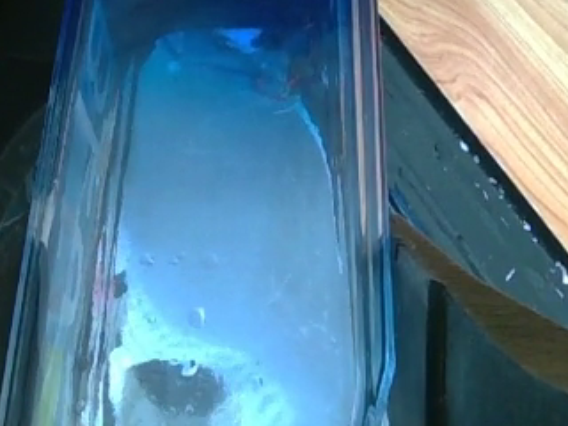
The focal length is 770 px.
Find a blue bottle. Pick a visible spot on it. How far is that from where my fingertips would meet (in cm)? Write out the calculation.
Where the fingertips would meet: pixel (210, 227), depth ~ 14.9 cm
Blue bottle: pixel (203, 362), depth ~ 11.3 cm
Forward = object depth - fingertip depth = 11.3 - 14.9 = -3.6 cm
Right of the fingertips ~ 0.0 cm
Down from the fingertips ~ 1.5 cm
Straight-line distance = sqrt(forward**2 + right**2 + down**2) = sqrt((-3.6)**2 + 0.0**2 + 1.5**2) = 3.9 cm
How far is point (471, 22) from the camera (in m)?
0.320
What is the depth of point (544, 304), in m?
0.322
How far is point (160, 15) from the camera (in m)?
0.148
